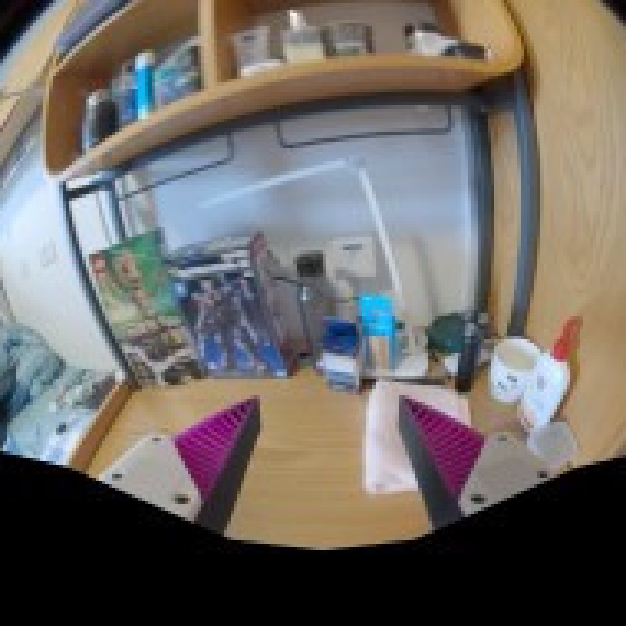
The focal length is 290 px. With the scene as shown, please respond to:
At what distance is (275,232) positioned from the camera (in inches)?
25.02

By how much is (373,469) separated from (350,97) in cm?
56.3

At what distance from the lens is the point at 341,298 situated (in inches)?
26.55

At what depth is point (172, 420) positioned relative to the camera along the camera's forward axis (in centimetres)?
54.7

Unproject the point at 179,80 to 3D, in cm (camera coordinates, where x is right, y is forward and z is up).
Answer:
(-19.1, 26.4, 31.3)

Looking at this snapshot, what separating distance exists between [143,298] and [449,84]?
2.338 feet

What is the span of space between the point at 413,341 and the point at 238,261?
37.2 centimetres

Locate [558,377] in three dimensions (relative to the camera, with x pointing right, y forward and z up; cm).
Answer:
(33.8, 28.0, -10.0)

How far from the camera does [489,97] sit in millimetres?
318

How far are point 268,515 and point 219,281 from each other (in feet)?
1.327

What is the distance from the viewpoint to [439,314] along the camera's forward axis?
0.700 metres

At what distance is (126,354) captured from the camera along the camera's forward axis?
23.75 inches

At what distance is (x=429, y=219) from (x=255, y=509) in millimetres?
659

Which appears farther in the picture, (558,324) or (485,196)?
(485,196)

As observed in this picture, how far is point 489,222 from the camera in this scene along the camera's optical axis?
1.708ft

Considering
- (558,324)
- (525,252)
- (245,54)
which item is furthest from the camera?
(525,252)

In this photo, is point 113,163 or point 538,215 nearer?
point 538,215

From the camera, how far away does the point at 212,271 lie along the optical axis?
492 millimetres

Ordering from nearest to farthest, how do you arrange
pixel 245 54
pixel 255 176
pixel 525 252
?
pixel 245 54
pixel 525 252
pixel 255 176

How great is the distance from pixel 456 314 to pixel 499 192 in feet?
1.012

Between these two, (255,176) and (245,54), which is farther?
(255,176)

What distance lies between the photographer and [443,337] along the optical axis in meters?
0.580

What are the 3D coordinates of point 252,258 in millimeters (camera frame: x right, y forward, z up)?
(-103, 473, 90)
